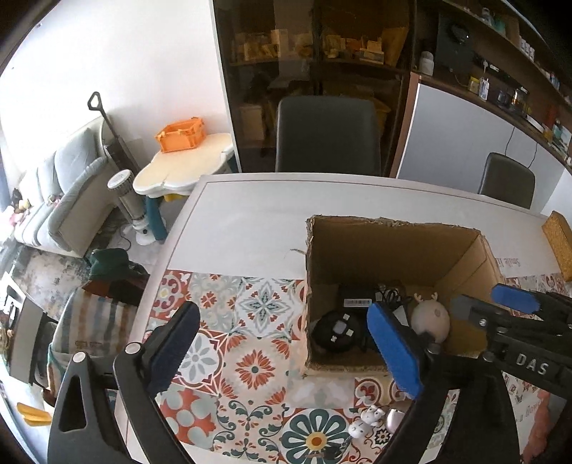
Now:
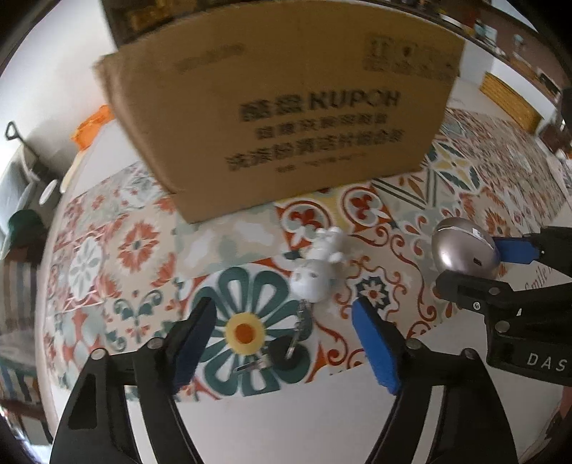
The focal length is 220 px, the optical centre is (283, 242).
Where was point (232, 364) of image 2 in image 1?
[304, 452]
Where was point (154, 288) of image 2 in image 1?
[267, 404]
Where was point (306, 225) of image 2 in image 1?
[367, 396]
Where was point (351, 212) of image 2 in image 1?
[393, 392]
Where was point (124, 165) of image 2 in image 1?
[238, 273]
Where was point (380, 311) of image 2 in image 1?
[382, 444]
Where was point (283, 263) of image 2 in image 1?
[347, 413]
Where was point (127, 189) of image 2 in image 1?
[244, 308]
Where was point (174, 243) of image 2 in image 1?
[287, 382]
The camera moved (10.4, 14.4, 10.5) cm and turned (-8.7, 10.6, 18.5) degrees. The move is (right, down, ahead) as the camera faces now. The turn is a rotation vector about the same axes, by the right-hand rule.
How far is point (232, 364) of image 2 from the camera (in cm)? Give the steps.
In image 1: (304, 452)
Lens distortion: too large to triangulate
Depth ≈ 12.7 cm
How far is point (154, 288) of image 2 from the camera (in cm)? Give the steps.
In image 1: (267, 404)
Lens distortion: too large to triangulate
Depth ≈ 15.7 cm
